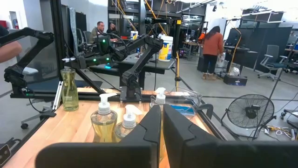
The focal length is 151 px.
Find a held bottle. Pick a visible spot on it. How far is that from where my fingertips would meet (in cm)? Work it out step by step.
Where the fingertips would meet: pixel (162, 110), depth ~ 10.9 cm
Held bottle: pixel (69, 89), depth ~ 70.8 cm
Forward = object depth - fingertip depth = 70.8 - 10.9 = 59.9 cm
Right of the fingertips ~ -37.8 cm
Down from the fingertips ~ 0.4 cm
Total distance = sqrt(forward**2 + right**2 + down**2) = sqrt(59.9**2 + (-37.8)**2 + 0.4**2) = 70.8 cm
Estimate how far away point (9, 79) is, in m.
0.767
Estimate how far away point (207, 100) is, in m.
3.093
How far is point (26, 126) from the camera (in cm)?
180.2
